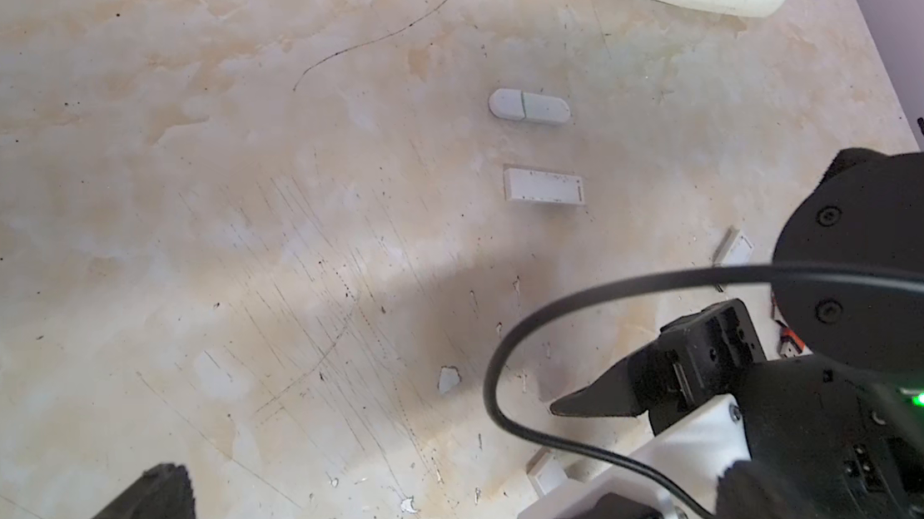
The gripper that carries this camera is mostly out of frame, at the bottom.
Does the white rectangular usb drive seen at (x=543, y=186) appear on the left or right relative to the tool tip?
right

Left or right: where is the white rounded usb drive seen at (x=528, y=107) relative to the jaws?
Right, no doubt.

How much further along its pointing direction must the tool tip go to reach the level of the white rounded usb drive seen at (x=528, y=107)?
27 cm more.

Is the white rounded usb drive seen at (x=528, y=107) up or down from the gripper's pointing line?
Move down.

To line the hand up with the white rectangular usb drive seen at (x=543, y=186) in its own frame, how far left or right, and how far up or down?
Go 6 cm right and 7 cm down.

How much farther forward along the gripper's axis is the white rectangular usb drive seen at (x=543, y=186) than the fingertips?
About 24 cm.

